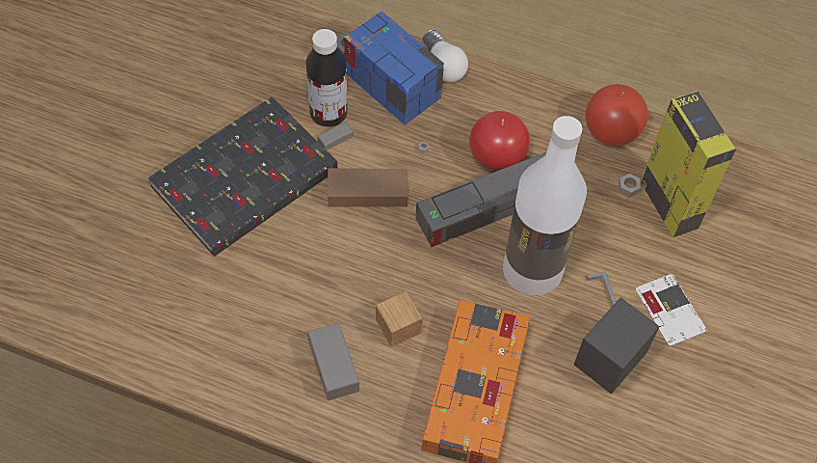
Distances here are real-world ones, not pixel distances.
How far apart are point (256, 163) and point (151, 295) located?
21.9 cm

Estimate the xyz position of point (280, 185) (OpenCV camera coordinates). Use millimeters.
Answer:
(-163, -59, 1484)

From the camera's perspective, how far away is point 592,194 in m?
1.514

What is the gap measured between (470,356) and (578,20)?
1599 mm

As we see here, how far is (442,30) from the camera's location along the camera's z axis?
2.747m

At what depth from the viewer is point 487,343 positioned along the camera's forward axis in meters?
1.360

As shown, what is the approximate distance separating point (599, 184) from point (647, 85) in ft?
4.029

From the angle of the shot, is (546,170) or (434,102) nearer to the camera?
(546,170)

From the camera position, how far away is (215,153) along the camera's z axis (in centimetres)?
150.6

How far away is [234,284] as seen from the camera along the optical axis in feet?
4.700

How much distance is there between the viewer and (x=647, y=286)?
1.445m

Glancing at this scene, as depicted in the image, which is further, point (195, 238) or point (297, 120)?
point (297, 120)

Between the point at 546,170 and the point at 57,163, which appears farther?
the point at 57,163

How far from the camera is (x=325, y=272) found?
1.444 m

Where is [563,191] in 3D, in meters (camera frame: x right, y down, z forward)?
(0.168, -0.043, 1.256)

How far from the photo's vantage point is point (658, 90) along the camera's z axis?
267.3 cm

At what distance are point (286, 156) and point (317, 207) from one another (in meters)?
0.080
